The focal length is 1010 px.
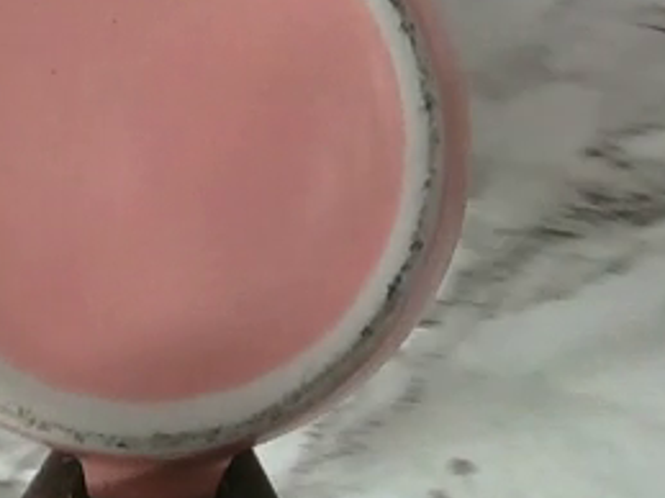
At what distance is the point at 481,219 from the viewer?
246mm

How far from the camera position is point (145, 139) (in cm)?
9.9

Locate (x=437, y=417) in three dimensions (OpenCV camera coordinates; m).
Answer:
(0.027, 0.044, 0.262)

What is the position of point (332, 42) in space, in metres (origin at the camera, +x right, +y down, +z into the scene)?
(0.000, -0.020, 0.101)

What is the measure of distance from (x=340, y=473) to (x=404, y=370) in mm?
38

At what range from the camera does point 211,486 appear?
0.114m

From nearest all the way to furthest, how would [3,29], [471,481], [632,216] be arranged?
1. [3,29]
2. [632,216]
3. [471,481]

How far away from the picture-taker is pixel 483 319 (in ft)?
0.823

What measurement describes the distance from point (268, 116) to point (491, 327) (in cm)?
16.0

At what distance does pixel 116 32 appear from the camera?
98 mm

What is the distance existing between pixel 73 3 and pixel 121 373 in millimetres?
37

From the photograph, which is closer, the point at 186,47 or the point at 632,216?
the point at 186,47

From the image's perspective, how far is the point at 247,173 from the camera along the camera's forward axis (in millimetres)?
101

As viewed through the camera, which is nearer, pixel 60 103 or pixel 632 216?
pixel 60 103

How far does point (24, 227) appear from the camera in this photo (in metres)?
0.099

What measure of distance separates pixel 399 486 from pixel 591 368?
0.207ft

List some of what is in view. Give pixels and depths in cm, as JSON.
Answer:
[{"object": "handle", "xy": [150, 494], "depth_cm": 11.2}]

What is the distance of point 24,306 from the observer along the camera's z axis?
0.099m
